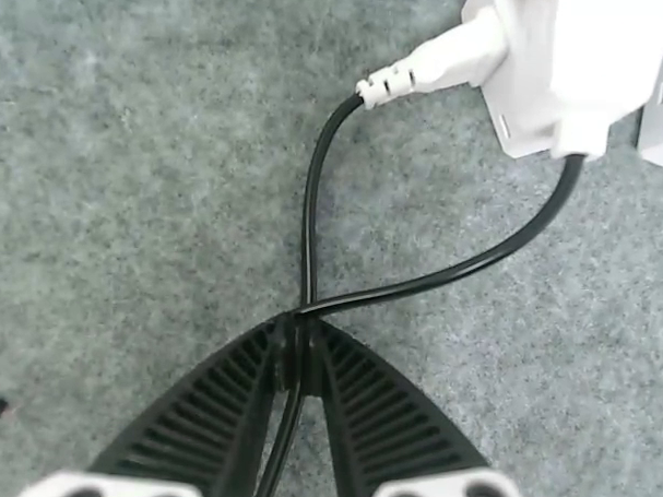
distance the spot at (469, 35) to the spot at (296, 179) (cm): 5.8
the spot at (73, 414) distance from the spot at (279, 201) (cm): 7.6
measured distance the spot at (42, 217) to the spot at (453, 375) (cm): 11.9
